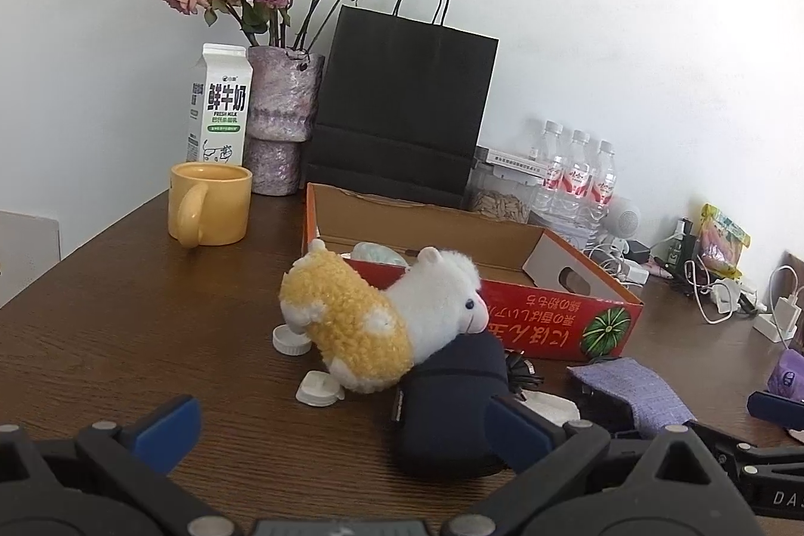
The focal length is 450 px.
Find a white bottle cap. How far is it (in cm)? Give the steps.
Location: (290, 343)
Opposite edges: (273, 333), (307, 351)
Apparent size = sqrt((307 - 273)^2 + (351 - 333)^2) = 38 px
Actual size ≈ 2.9 cm
Distance from the camera = focal length * actual size / apparent size = 450 * 2.9 / 38 = 34.3 cm
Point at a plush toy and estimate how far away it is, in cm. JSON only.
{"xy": [370, 335], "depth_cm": 26.7}
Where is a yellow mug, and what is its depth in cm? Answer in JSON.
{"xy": [207, 192], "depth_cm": 45.0}
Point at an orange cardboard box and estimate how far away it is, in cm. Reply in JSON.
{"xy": [552, 303], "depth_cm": 35.4}
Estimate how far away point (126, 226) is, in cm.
49.2
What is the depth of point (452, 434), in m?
0.23
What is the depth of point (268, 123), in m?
0.65
